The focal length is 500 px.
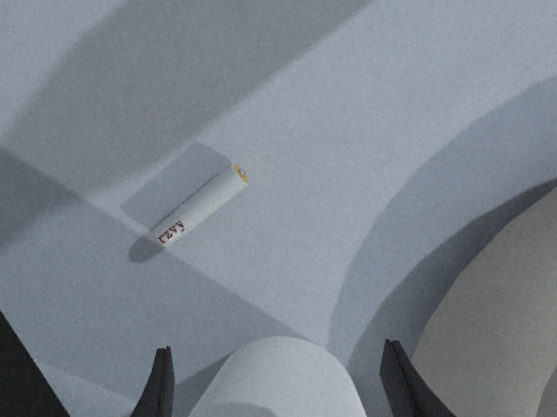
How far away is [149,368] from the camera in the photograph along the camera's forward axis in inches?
9.06

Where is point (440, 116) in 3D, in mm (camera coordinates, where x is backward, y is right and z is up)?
(-192, 58, 33)

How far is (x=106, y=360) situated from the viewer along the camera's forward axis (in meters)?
0.231

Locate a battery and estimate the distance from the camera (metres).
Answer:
(201,205), 0.197 metres

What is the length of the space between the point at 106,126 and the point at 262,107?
0.213 feet

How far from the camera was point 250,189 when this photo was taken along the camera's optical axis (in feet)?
0.670

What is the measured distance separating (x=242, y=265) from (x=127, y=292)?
5.5cm

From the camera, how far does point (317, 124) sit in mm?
196

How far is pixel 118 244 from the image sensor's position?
21.5cm

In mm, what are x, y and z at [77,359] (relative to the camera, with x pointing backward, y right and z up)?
(-232, -97, -73)

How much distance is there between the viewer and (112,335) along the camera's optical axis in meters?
0.227

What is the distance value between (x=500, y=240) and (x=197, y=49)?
0.130 metres

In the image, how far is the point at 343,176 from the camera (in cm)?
20.0

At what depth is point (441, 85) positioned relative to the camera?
18.9 centimetres
